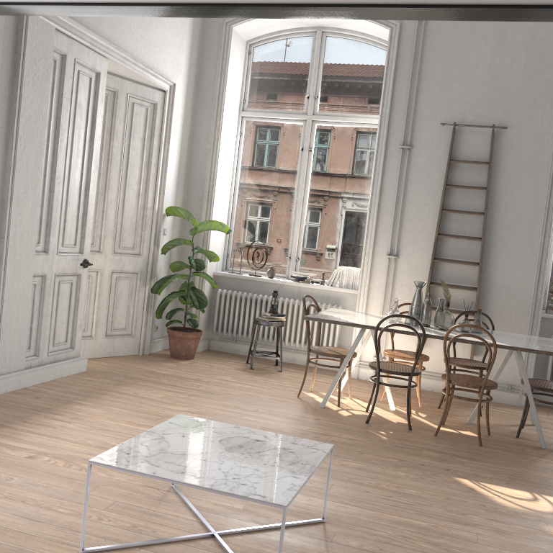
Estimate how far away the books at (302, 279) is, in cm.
743.8
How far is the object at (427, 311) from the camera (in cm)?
564.9
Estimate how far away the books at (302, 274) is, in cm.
743.4
